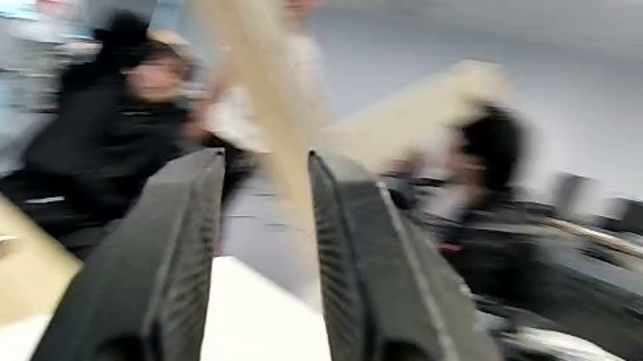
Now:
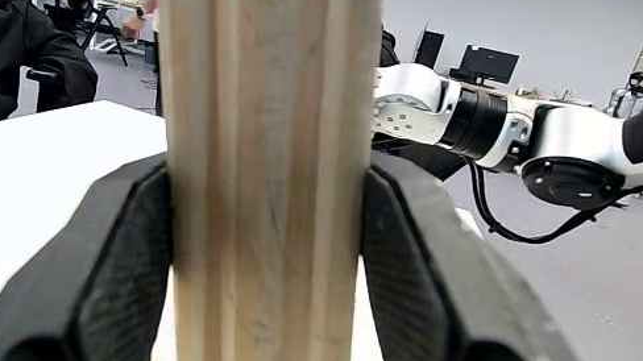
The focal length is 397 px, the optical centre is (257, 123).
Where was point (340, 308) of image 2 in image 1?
moved
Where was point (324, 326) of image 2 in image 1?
out of view
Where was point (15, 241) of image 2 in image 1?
out of view
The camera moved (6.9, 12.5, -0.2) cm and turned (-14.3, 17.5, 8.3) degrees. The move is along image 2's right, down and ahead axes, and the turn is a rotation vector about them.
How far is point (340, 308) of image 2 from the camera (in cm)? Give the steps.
Match in image 1: it moved, so can't triangulate
Depth ≈ 8.6 cm
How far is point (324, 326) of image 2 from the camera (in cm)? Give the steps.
Match in image 1: out of view, so can't triangulate
Depth ≈ 8.7 cm
